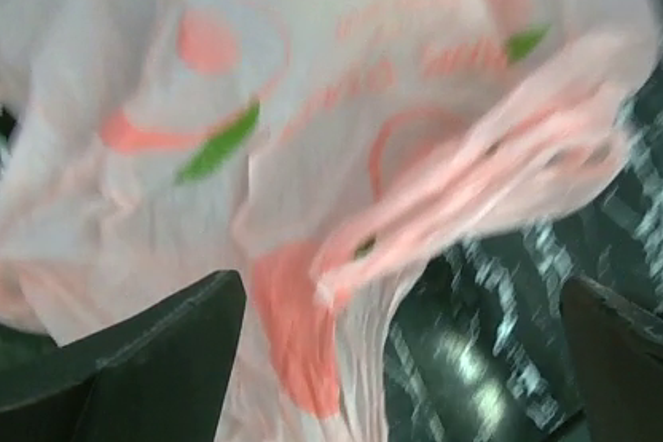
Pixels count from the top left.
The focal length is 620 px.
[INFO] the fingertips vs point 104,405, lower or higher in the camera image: higher
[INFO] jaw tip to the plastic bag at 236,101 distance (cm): 13.4
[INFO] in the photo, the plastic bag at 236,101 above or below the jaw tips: above
